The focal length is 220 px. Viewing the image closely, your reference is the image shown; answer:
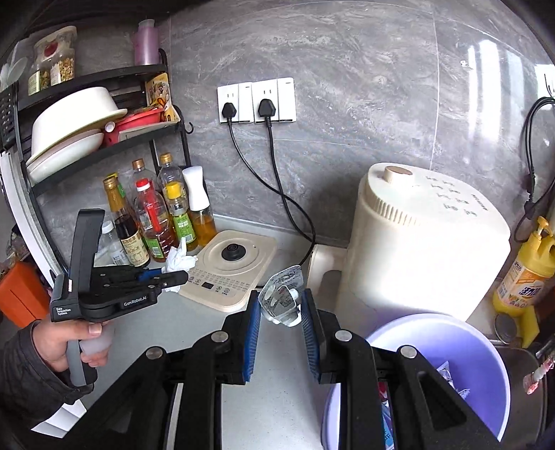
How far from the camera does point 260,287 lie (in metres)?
0.43

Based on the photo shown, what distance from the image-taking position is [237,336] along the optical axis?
8.5cm

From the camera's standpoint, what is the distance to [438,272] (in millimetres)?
158

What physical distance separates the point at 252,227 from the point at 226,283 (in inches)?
7.23

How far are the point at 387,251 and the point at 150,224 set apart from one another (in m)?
0.49

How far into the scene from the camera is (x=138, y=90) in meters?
0.44

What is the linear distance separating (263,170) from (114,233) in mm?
417

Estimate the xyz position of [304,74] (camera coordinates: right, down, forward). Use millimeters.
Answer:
(48, -275, 326)

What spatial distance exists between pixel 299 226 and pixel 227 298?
227 millimetres

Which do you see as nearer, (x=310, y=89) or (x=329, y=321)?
(x=329, y=321)

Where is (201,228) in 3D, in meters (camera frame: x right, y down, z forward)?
(-0.196, 0.007, 0.539)

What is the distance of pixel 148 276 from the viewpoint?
0.21m

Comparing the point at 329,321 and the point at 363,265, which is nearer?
the point at 329,321

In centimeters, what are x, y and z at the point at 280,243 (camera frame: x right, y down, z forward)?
(0.8, 4.4, 52.2)

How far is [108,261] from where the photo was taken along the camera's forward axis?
18.74 inches

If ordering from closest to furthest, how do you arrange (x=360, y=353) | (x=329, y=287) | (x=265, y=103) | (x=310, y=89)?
(x=360, y=353) → (x=310, y=89) → (x=265, y=103) → (x=329, y=287)

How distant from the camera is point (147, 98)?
1.526 feet

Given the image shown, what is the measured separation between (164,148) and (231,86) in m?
0.29

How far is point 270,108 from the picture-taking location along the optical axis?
0.37 m

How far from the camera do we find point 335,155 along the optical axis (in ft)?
1.26

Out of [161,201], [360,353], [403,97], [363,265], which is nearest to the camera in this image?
[360,353]

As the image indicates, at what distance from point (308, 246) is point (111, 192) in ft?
1.57

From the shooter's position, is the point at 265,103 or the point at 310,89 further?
the point at 265,103
